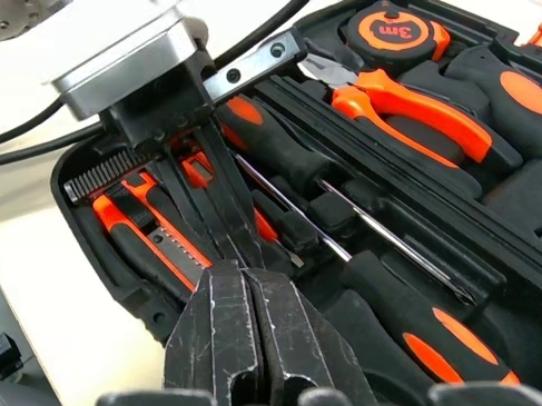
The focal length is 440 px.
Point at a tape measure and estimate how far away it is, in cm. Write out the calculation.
Position in the image: (394, 39)
Endpoints: (349, 20), (437, 59)
Apparent span = √((437 − 349)² + (59 − 20)²) = 96 px
Physical span ≈ 6.3 cm
Depth = focal length × physical span / apparent span = 440 × 6.3 / 96 = 28.9 cm
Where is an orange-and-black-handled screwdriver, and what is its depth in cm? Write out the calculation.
Position in the image: (530, 117)
Endpoints: (500, 134), (536, 82)
Apparent span = √((536 − 500)² + (134 − 82)²) = 63 px
Physical span ≈ 3.6 cm
Depth = focal length × physical span / apparent span = 440 × 3.6 / 63 = 25.1 cm
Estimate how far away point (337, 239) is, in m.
0.218
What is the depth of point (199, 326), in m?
0.070
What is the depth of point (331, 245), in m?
0.214
